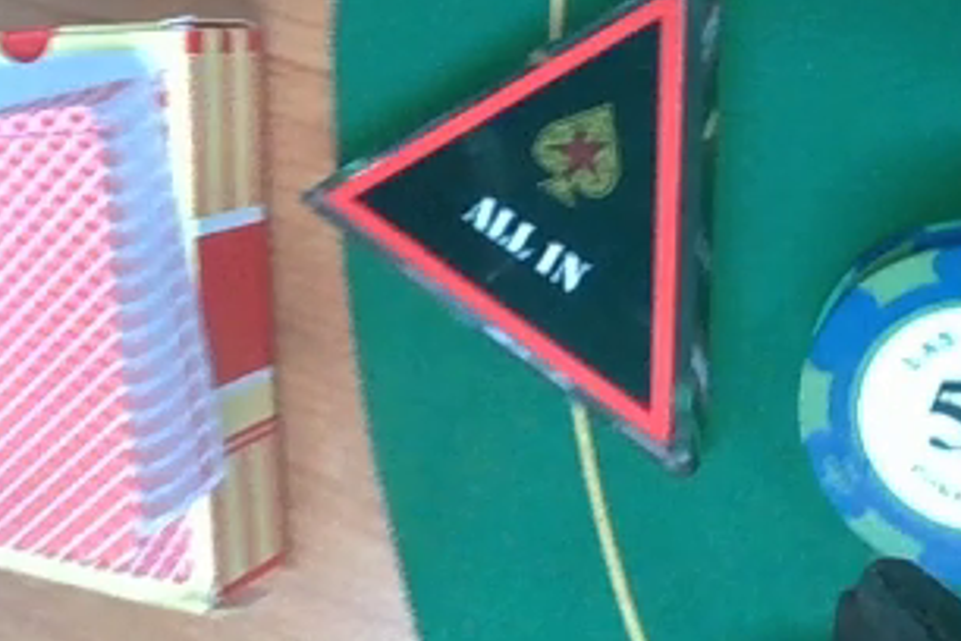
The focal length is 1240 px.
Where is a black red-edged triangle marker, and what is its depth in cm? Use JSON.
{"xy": [548, 205], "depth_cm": 16.7}
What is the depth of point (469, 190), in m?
0.172
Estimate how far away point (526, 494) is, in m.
0.184
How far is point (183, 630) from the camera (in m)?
0.219
